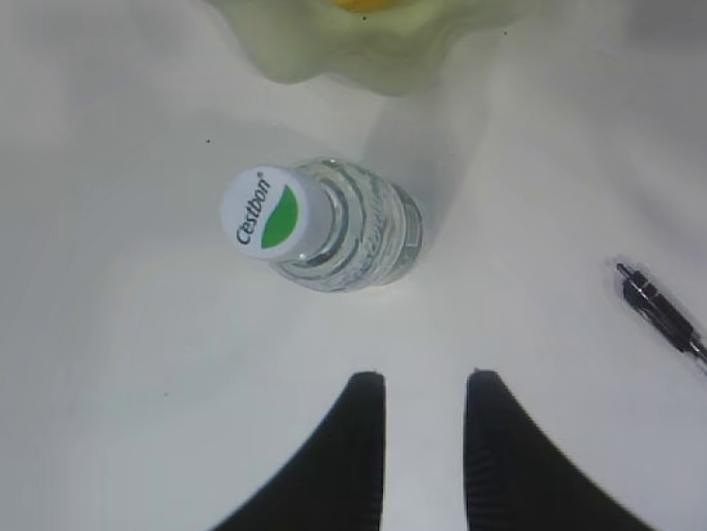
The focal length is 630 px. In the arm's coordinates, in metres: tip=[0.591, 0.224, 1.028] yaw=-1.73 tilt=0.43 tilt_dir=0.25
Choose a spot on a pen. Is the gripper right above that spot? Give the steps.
Pen: pixel (640, 295)
Going straight down, the gripper lands at: (494, 319)
Error right in the picture: about 0.080 m
Error up in the picture: about 0.016 m
Picture right, in the arm's axes = (cos(yaw), sin(yaw)) = (cos(-1.73), sin(-1.73)) = (-0.159, -0.987)
Picture up, in the arm's axes = (-sin(yaw), cos(yaw)) = (0.987, -0.159)
Move = error right * picture right + error up * picture up = 0.080 * (-0.159, -0.987) + 0.016 * (0.987, -0.159) = (0.003, -0.082) m
Target = tip + move = (0.591, 0.224) + (0.003, -0.082) = (0.594, 0.142) m
Distance to move = sqrt(0.003^2 + (-0.082)^2) = 0.082 m
Lined up (within 0.02 m)? 0.082 >= 0.02, so no
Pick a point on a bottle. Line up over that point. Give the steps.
Bottle: pixel (332, 226)
Going straight down, the gripper lands at: (494, 319)
Error right in the picture: about -0.048 m
Error up in the picture: about 0.043 m
Picture right, in the arm's axes = (cos(yaw), sin(yaw)) = (cos(-1.73), sin(-1.73)) = (-0.159, -0.987)
Picture up, in the arm's axes = (-sin(yaw), cos(yaw)) = (0.987, -0.159)
Move = error right * picture right + error up * picture up = -0.048 * (-0.159, -0.987) + 0.043 * (0.987, -0.159) = (0.050, 0.041) m
Target = tip + move = (0.591, 0.224) + (0.050, 0.041) = (0.641, 0.265) m
Distance to move = sqrt(0.050^2 + 0.041^2) = 0.065 m
Lined up already (within 0.02 m)? 0.065 >= 0.02, so no
